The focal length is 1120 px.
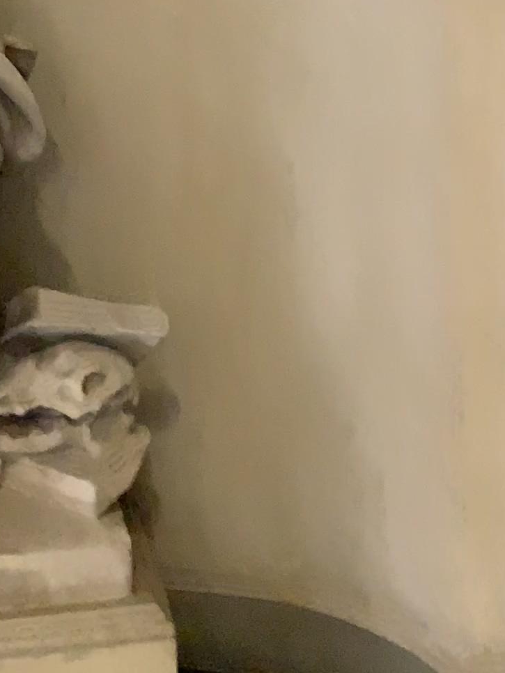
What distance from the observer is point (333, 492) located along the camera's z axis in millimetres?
3217

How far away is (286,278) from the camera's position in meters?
3.23

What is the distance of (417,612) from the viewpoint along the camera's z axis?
9.70 ft

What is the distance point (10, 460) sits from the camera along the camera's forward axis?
2764 millimetres

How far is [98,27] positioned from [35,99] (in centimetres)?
29

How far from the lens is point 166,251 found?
3384 mm

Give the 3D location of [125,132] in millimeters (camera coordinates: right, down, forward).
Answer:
(-389, -624, 3366)

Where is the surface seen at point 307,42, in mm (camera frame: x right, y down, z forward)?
(155, -823, 3085)

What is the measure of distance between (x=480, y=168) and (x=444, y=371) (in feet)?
1.67

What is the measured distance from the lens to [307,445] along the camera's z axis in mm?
3254

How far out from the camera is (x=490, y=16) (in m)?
2.64

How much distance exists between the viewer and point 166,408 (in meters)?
3.21

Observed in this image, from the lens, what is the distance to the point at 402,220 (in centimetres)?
287

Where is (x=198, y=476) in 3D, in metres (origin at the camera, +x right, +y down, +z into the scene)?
(-0.17, 0.43, 3.47)
